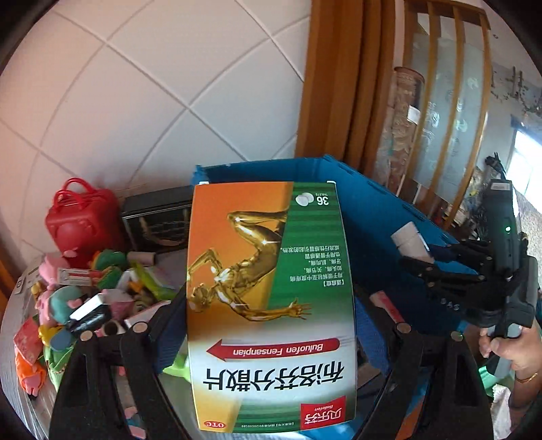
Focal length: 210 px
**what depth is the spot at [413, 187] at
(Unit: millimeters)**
1286 millimeters

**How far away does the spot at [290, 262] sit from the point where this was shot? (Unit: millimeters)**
101 millimeters

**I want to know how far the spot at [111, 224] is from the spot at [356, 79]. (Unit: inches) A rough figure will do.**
41 inches

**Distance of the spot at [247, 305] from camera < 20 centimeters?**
yes

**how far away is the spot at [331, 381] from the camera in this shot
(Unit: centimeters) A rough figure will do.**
8 centimeters

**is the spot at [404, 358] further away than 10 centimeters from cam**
no

